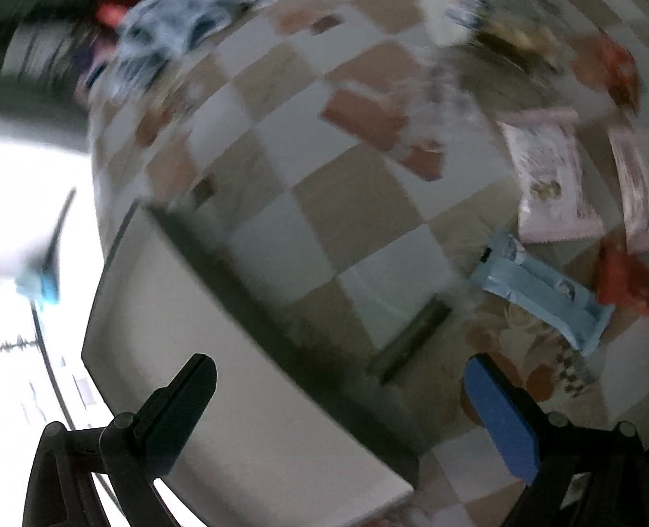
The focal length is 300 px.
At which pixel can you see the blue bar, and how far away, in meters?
(539, 292), 0.118 meters

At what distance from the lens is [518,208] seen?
12.9cm

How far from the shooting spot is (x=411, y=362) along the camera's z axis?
0.472ft

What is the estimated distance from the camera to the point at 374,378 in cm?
14.9

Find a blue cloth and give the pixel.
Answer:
[173,35]

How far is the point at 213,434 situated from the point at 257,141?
20.9 centimetres

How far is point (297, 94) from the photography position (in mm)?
175

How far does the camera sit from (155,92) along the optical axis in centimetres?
23.0

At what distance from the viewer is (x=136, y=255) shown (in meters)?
0.215

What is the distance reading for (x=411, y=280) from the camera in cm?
14.6

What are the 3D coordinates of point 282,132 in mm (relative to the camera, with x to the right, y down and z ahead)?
(-27, -83, 176)

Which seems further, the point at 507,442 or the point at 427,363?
the point at 427,363

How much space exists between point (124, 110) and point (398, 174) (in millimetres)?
315

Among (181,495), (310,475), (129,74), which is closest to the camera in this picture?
(310,475)

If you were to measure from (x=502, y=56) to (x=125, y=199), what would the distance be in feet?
1.065

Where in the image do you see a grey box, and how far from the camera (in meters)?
(231, 377), 0.176 meters

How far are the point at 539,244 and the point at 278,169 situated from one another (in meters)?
0.156

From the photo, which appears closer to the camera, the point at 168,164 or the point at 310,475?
the point at 310,475

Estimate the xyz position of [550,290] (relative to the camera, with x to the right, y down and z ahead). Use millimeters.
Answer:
(114, 13, 117)

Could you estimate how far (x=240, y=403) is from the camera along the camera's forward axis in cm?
17.4
